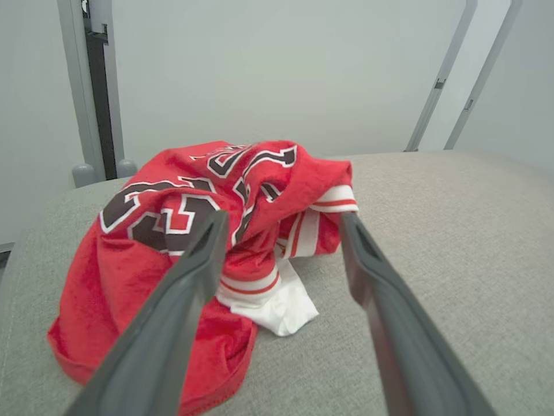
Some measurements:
The pale wall @ [266, 70] further away than the point at [217, 261]? yes
Which one is more in the foreground, the point at [220, 329] or the point at [522, 40]? the point at [220, 329]
camera distance: the point at [431, 149] less than the point at [536, 171]? no
So how far away from us is the point at [543, 70] in this picture? 72.6 cm
Give me the range from the camera to the point at [453, 225]. 34.1 cm
